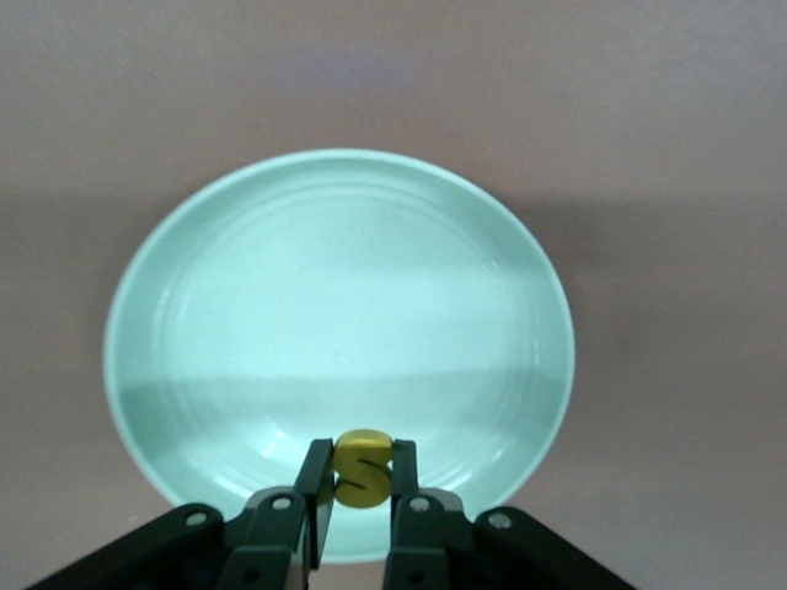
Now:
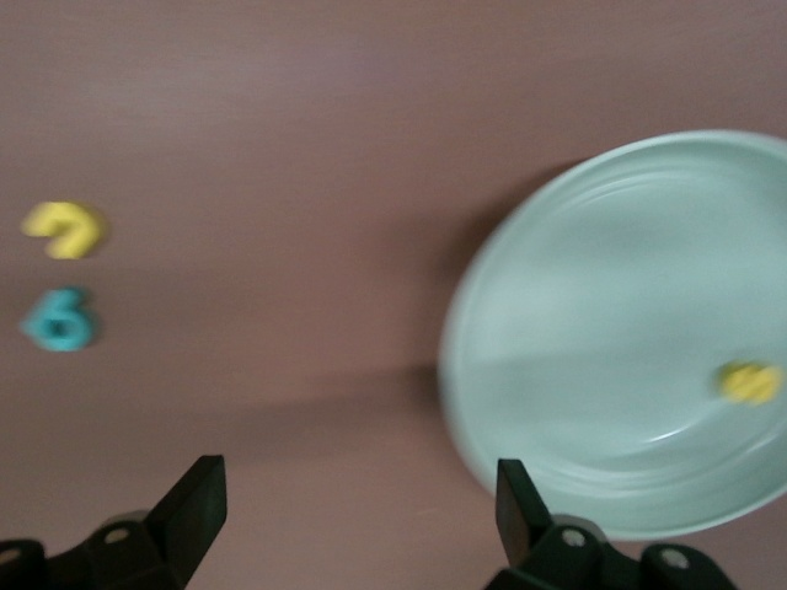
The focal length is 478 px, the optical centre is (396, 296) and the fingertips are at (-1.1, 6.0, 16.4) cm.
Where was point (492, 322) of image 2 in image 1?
[163, 327]
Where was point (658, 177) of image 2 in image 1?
[356, 193]
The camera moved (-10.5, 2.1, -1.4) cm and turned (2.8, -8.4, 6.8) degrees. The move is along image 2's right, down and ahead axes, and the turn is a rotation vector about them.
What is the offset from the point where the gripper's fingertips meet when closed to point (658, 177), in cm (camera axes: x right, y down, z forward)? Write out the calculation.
Same point in image 1: (356, 193)
Lens distortion: small
Corrected for the turn = (356, 193) rotated by (-2.8, 8.4, -6.8) degrees = (416, 219)
Disparity in x = 416 - 658 = -242 px
Pixels from centre = 416 - 396 = 20 px
Depth = (focal length × move right - pixels from centre × move ahead) / disparity = (478 × (-10.5) - 20 × (-1.4)) / (-242) = (-5019 - (-28)) / (-242) = -4991 / (-242) = 20.6 cm
Right of the camera = (x - centre x) × depth / focal length = (658 - 396) × 20.6 / 478 = 11.3 cm
Down from the camera = (y - centre y) × depth / focal length = (177 - 296) × 20.6 / 478 = -5.1 cm
From the fingertips = (right, down, depth) - fingertips = (11.3, -5.1, 20.6) - (-1.1, 6.0, 16.4) = (12.4, -11.1, 4.2) cm
If I closed now, would that point be between the fingertips? no
